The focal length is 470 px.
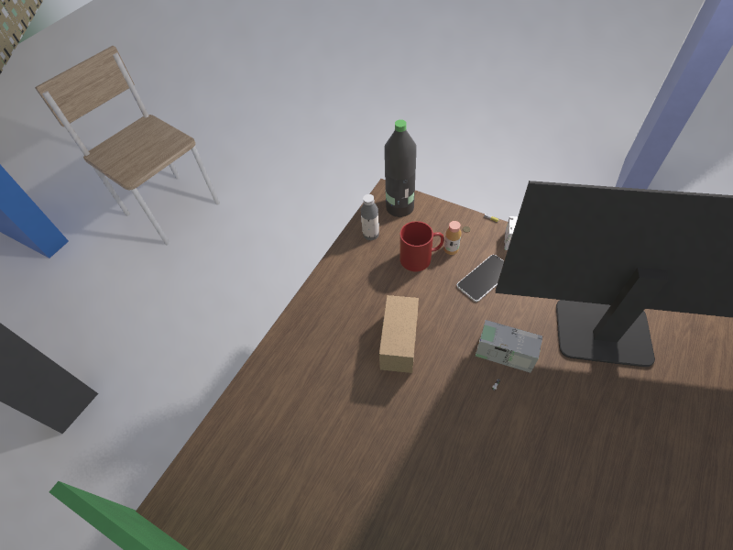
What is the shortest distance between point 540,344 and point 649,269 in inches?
10.91

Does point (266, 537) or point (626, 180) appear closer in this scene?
point (266, 537)

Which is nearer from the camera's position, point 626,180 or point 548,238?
point 548,238

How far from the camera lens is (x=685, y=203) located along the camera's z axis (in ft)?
2.666

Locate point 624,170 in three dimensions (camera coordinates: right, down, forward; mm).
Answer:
(1408, -568, 2582)

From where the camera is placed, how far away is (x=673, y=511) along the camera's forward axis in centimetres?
95.6

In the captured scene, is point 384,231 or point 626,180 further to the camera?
point 626,180

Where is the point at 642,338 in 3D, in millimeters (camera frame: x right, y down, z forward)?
(681, 157, 1166)

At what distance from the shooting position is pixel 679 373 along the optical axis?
1.120m

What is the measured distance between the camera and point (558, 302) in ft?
4.063

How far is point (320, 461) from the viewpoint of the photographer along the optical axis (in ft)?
3.438

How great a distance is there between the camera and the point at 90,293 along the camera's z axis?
2.505 m

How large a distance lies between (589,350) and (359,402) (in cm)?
57.5

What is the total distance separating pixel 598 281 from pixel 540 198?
0.296 m

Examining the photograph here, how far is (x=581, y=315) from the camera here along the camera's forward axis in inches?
47.69

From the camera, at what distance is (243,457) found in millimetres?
1061

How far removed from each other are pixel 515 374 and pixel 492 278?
0.912 ft
